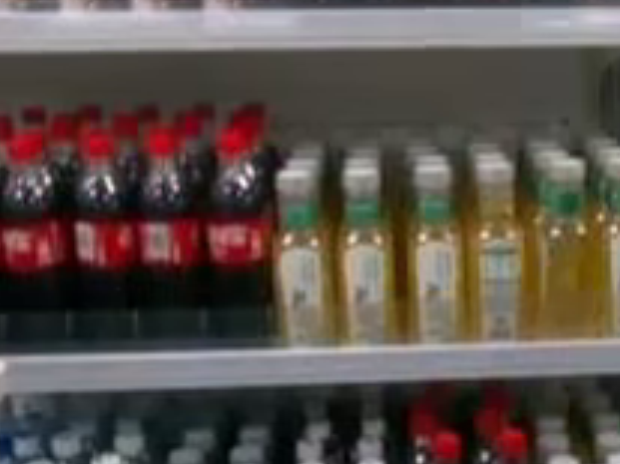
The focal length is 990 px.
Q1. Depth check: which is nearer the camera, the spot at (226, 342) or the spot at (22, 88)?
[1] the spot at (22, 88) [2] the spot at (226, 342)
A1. 2

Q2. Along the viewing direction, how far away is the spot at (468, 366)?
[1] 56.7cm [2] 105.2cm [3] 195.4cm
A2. 2

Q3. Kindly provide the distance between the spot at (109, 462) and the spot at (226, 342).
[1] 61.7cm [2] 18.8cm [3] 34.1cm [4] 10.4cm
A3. 2

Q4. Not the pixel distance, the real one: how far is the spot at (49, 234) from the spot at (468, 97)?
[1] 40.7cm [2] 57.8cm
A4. 2

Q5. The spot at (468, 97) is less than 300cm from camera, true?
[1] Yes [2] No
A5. 1

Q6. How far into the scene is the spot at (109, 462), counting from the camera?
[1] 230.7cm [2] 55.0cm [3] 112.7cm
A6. 3

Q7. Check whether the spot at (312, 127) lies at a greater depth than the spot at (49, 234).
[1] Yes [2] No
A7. 1

